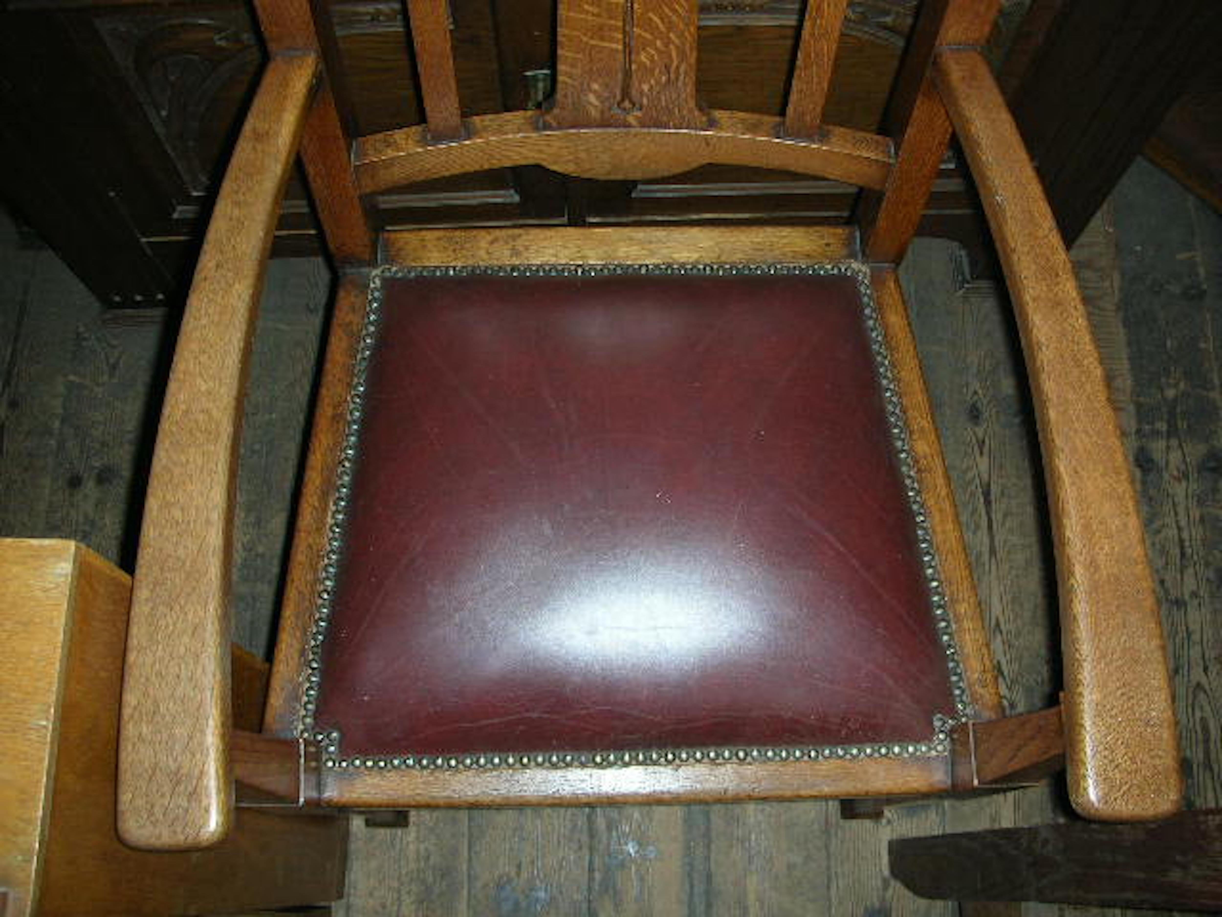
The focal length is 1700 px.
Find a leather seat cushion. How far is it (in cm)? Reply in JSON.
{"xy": [628, 523], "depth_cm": 122.5}
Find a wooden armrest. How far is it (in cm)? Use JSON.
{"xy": [204, 506], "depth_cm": 102.5}
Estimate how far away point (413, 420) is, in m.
1.27
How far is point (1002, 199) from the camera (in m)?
1.14
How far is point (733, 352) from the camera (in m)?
1.30
